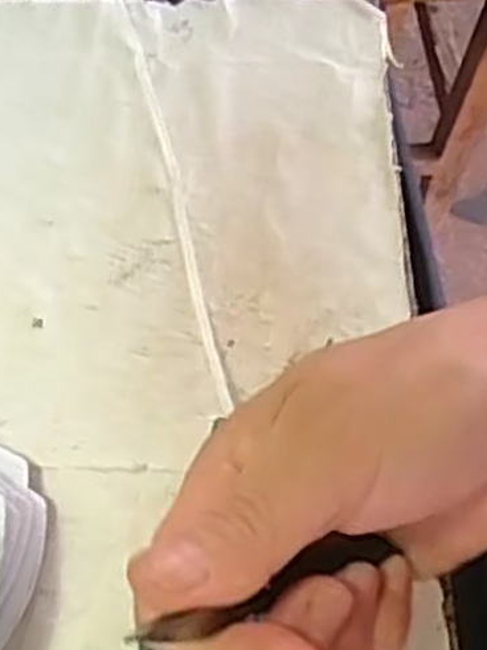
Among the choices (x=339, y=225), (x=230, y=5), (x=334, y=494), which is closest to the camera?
(x=334, y=494)

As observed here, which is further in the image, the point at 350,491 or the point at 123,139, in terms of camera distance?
the point at 123,139

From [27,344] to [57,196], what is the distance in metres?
0.07

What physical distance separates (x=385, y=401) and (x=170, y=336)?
0.501ft

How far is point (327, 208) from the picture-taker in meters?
0.40

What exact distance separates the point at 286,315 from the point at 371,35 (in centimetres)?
15.0

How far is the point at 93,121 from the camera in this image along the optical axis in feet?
1.34

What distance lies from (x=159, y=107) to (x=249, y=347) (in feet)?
0.40

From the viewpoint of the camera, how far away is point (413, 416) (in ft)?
0.76

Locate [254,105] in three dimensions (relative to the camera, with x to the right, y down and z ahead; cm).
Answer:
(0.5, -9.9, 41.7)

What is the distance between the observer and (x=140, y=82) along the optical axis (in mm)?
416

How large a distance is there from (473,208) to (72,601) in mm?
1050

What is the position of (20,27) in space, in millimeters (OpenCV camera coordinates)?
(-105, -141, 426)

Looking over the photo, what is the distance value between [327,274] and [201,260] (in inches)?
2.03

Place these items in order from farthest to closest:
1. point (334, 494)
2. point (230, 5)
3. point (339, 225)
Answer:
1. point (230, 5)
2. point (339, 225)
3. point (334, 494)

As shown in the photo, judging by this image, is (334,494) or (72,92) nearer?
(334,494)

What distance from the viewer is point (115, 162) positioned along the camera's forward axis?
40.1 cm

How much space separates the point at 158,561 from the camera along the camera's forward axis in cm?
21.0

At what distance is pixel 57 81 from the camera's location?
1.355 ft

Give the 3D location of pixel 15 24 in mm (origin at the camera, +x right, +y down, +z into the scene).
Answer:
(-108, -142, 426)

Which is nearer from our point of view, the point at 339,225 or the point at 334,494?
the point at 334,494

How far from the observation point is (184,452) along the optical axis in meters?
0.35

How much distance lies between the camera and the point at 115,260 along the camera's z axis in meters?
0.38
